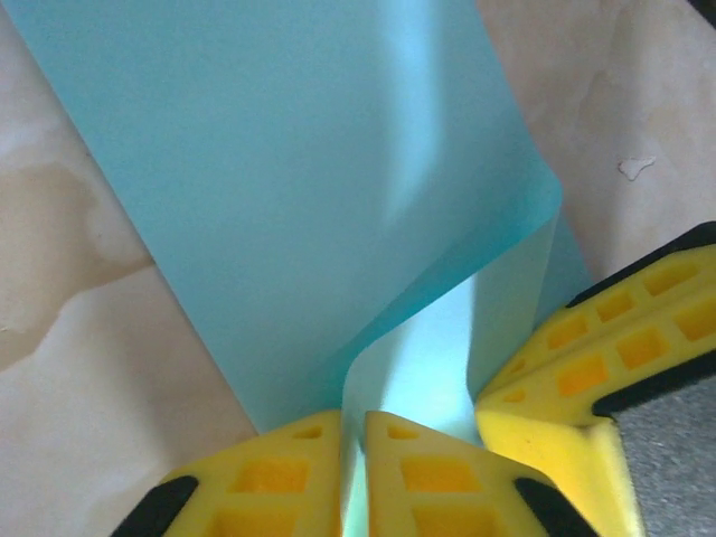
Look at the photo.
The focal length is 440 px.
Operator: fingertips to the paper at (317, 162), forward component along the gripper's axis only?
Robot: The paper at (317, 162) is 2.7 cm ahead.
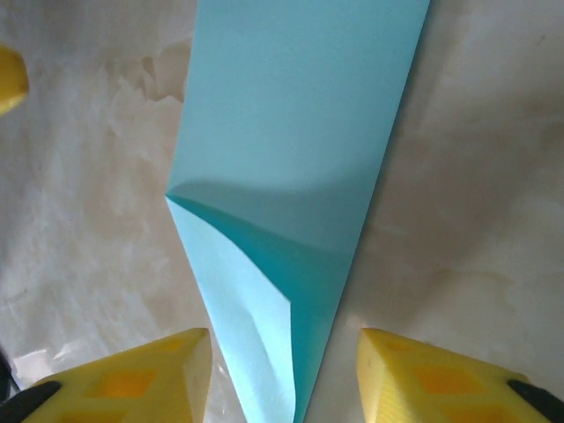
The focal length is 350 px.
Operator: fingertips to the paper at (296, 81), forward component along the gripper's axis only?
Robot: The paper at (296, 81) is 6.1 cm ahead.
